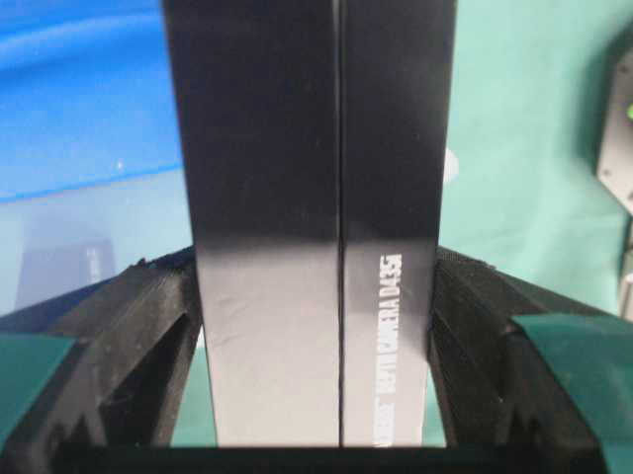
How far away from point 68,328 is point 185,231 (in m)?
0.317

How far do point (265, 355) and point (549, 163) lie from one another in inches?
16.52

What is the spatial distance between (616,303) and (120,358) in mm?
571

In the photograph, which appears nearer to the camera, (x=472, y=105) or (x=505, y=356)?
(x=505, y=356)

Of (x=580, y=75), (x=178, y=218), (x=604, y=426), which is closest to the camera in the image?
(x=604, y=426)

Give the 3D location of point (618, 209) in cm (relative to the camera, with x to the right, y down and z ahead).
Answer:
(26.7, -1.9, 53.8)

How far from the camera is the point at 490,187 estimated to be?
0.488 m

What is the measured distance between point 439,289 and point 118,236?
0.302 m

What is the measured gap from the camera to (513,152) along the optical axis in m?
0.479

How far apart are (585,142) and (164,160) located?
13.12 inches

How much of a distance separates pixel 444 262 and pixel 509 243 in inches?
15.88

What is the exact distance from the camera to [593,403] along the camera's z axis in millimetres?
86

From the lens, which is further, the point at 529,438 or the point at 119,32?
the point at 119,32

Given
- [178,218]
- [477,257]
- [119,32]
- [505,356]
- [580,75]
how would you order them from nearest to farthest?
[505,356]
[119,32]
[178,218]
[580,75]
[477,257]

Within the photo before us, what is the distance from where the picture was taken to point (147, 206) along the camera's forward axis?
0.400 meters

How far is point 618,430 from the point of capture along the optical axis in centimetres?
7.9

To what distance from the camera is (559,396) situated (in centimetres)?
8.6

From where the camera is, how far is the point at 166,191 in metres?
0.400

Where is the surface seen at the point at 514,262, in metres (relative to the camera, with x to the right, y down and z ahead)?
(0.175, 0.025, 0.530)

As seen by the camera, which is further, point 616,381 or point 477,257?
point 477,257

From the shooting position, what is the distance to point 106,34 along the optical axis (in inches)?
12.68

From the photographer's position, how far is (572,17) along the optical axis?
0.444m

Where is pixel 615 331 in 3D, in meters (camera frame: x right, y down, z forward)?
(0.048, 0.015, 0.097)
